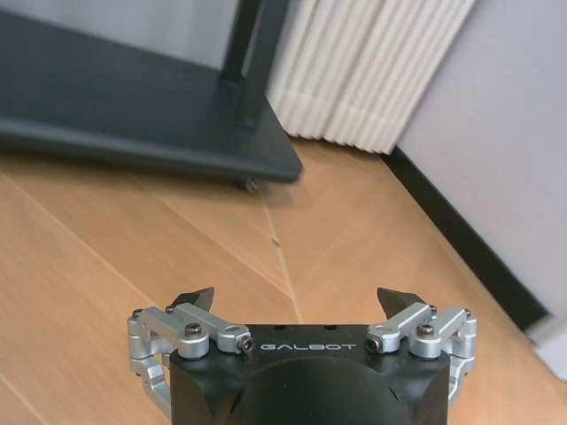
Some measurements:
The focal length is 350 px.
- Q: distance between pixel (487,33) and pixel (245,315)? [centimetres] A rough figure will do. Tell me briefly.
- Roughly 79 cm.
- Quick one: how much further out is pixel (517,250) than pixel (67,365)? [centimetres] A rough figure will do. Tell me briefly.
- About 33 cm further away.
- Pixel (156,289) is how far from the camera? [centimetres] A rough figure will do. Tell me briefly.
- That's 42 cm.
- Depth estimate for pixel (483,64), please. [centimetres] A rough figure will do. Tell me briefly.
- It's roughly 76 cm from the lens.
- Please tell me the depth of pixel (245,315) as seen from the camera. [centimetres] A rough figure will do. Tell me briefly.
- That's 44 cm.
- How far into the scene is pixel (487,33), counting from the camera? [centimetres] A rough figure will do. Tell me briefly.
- Maybe 76 cm.
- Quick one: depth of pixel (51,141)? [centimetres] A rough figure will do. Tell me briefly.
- It's 44 cm away.
